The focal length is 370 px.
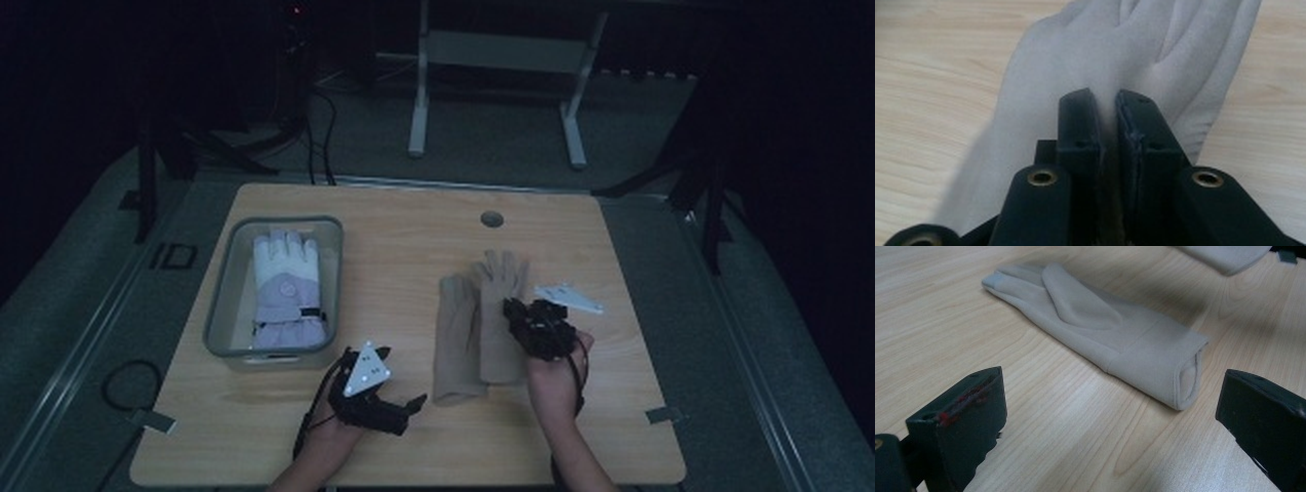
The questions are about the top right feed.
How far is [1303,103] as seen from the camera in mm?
226

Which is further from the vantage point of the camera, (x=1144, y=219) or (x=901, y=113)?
(x=901, y=113)

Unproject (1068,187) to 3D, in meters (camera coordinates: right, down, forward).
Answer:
(-0.004, 0.012, 0.069)

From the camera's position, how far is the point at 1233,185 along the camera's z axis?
0.071 m

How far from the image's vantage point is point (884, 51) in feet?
1.023

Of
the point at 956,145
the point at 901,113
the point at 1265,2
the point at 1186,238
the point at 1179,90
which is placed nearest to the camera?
the point at 1186,238

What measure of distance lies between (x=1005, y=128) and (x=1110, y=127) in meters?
0.062

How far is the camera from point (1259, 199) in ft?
0.643

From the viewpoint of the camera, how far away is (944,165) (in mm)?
232

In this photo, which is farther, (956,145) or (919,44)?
(919,44)

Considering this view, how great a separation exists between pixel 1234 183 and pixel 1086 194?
2.9 cm

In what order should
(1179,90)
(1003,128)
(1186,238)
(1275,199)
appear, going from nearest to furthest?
(1186,238) → (1179,90) → (1003,128) → (1275,199)

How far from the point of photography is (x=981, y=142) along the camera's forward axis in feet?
0.787

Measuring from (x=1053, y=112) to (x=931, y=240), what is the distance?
0.090m

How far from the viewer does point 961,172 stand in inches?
8.97

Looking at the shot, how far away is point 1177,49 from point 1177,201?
2.96 inches

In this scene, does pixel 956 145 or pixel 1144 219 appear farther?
pixel 956 145

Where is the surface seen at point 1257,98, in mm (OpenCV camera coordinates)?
(104, -15, 232)

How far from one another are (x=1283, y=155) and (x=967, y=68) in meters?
0.226

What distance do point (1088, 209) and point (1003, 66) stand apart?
22.0cm

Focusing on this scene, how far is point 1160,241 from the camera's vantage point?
8.3cm

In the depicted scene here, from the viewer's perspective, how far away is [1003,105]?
0.161 metres

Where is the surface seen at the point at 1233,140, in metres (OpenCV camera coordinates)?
(0.082, 0.010, 0.217)
